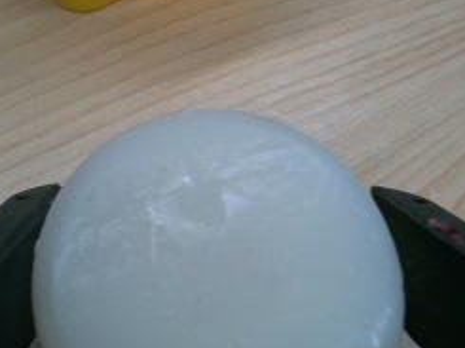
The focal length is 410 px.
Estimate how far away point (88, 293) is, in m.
0.07
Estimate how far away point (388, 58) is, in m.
0.14
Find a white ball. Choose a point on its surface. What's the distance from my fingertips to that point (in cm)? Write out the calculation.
Where the fingertips would meet: pixel (209, 214), depth ≈ 11.4 cm
White ball: pixel (217, 295), depth ≈ 6.4 cm
Ahead = object depth - fingertip depth = 6.4 - 11.4 = -5.0 cm
Right of the fingertips ≈ -0.3 cm
Down from the fingertips ≈ 1.0 cm
Straight-line distance = √(ahead² + right² + down²) = √((-5.0)² + (-0.3)² + 1.0²) = 5.1 cm
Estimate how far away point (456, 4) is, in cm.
15.2
